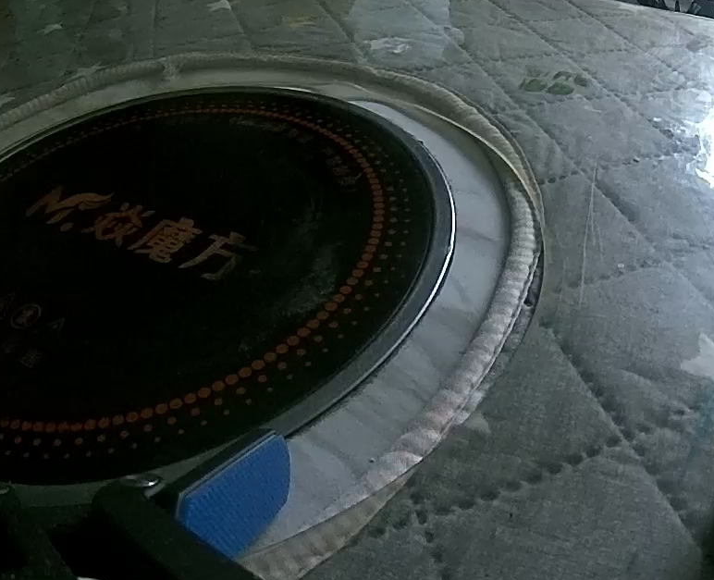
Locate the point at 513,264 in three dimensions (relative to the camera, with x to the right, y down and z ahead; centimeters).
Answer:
(4.9, -0.8, 21.1)

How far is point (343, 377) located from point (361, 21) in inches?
11.28

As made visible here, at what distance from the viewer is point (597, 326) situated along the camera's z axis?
18.5 cm

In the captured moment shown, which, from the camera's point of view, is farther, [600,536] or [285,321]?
[285,321]

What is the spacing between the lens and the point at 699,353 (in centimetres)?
17.2

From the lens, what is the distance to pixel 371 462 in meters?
0.162

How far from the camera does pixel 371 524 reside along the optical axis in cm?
14.6

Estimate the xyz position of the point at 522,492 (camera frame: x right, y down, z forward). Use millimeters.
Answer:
(36, 46, 147)

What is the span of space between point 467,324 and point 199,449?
83 millimetres

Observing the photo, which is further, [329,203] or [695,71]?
[695,71]

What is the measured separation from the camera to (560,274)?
0.672 feet

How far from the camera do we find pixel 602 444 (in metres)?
0.154

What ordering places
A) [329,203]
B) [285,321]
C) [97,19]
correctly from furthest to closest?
[97,19]
[329,203]
[285,321]

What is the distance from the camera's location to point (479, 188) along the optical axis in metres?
0.252

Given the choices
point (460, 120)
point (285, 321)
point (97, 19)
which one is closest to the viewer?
point (285, 321)

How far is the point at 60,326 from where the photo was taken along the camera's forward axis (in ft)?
0.691

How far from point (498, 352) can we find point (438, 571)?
0.067 metres

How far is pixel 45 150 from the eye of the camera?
0.310 m

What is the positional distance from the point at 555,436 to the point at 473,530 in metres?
0.033

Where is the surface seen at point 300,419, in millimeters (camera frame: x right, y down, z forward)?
(-15, 33, 174)

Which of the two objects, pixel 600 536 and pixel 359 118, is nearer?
pixel 600 536

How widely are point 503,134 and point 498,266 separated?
0.087 metres

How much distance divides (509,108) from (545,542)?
0.210 metres
